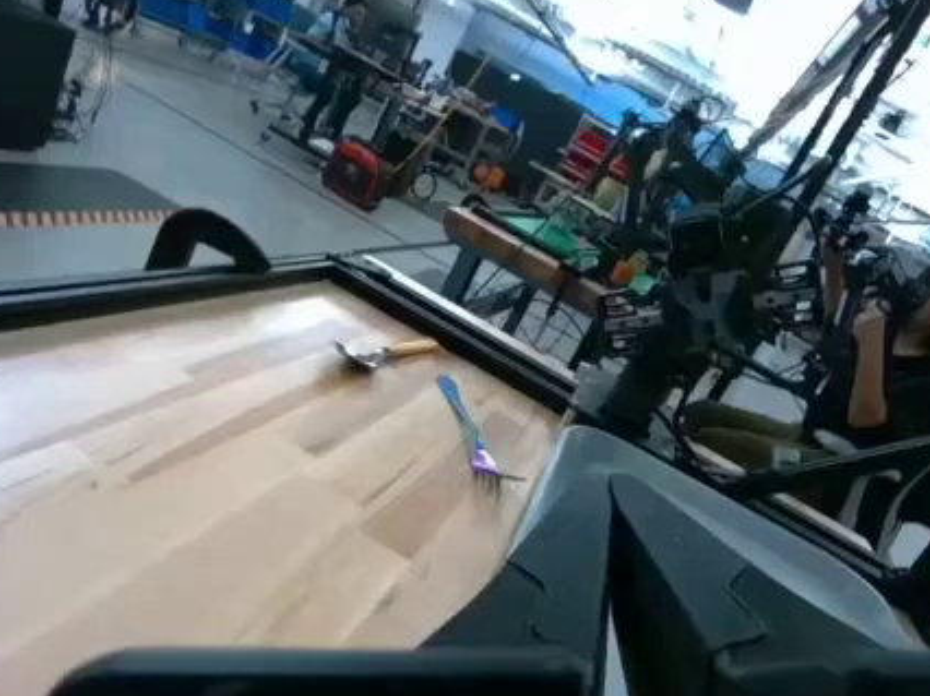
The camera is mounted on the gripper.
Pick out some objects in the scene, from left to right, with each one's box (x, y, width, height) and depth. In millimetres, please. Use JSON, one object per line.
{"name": "black office chair", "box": [249, 4, 68, 138], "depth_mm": 5424}
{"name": "iridescent fork", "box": [437, 375, 89, 118], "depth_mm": 569}

